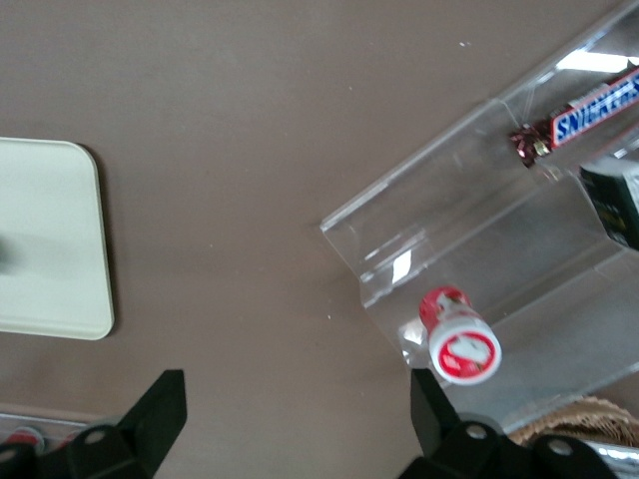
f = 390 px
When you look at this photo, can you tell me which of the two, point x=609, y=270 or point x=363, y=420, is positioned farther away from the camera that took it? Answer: point x=363, y=420
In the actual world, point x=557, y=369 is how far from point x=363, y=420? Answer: 26.3 cm
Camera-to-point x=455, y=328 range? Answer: 30.3 cm
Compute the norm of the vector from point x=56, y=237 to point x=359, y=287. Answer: 39.8 cm
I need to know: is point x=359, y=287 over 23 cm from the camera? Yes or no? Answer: yes
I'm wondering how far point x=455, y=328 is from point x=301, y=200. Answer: 23.4 cm
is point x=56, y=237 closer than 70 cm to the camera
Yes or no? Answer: yes
